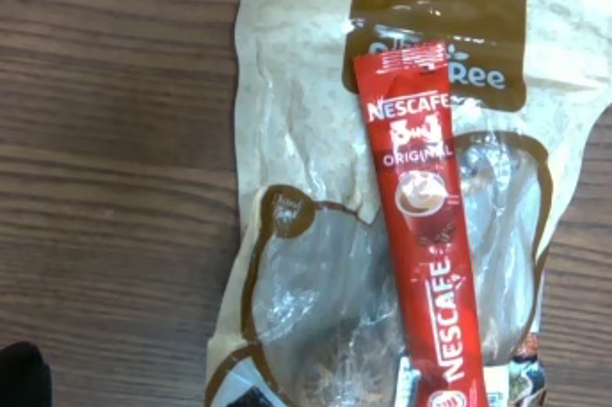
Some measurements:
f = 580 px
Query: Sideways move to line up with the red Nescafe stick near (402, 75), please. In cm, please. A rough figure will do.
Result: 2 cm right
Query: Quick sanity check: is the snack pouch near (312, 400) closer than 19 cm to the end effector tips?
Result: yes
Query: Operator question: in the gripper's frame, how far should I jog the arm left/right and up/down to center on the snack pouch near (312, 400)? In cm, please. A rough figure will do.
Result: 1 cm left; 11 cm down
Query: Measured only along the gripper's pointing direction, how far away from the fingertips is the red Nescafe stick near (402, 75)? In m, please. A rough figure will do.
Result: about 0.13 m
